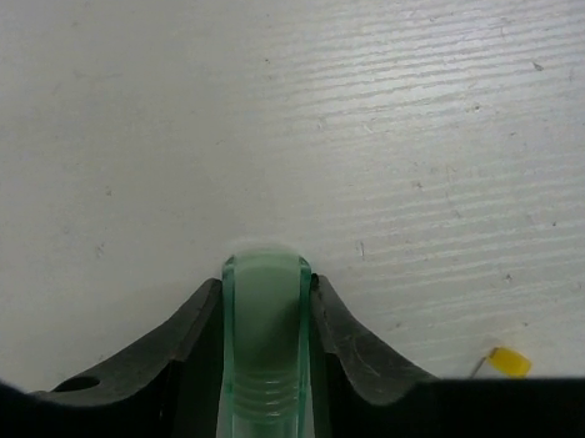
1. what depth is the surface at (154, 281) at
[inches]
~6.1 inches.
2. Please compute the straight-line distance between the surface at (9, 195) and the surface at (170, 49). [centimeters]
~7.0 centimeters.
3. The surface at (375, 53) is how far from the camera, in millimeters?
~150 millimeters.
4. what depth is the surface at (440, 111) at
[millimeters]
~150 millimeters.
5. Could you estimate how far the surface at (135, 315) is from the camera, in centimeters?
~15.5 centimeters.
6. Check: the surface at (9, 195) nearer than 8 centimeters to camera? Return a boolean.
False
